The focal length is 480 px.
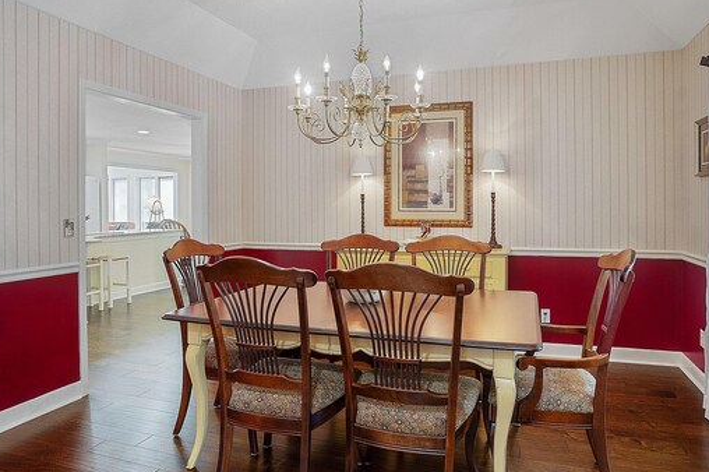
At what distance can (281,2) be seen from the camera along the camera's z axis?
11.9 ft

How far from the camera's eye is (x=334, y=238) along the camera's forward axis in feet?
15.0

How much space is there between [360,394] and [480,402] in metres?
0.86

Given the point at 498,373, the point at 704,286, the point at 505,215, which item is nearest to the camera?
the point at 498,373

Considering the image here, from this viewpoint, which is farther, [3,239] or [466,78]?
[466,78]

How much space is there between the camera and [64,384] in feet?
10.6

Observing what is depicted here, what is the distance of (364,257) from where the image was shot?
3241mm

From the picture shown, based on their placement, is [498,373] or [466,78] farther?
[466,78]

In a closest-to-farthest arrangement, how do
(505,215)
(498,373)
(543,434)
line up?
(498,373) → (543,434) → (505,215)

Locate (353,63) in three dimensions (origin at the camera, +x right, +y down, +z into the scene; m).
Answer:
(0.00, -1.55, 4.29)

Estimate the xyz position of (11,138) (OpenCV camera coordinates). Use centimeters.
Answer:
(-195, -56, 285)

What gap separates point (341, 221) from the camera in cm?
457

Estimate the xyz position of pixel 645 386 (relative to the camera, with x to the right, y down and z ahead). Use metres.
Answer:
(2.00, 1.03, 3.27)

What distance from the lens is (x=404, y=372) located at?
185cm

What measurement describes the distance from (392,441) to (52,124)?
2771 mm

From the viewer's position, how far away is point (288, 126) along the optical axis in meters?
4.69

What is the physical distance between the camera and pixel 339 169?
4544mm

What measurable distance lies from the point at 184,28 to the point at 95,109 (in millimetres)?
2533

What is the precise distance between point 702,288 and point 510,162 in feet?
5.40

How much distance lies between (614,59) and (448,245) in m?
2.20

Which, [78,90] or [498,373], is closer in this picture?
[498,373]

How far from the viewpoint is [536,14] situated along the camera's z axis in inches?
143

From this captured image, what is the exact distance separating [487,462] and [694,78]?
2973 mm
